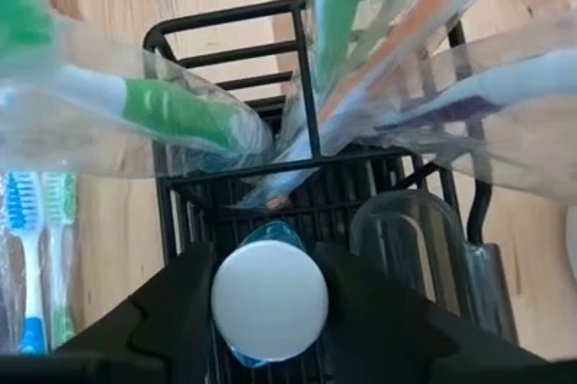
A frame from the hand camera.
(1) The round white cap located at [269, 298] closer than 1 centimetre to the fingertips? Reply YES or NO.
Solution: NO.
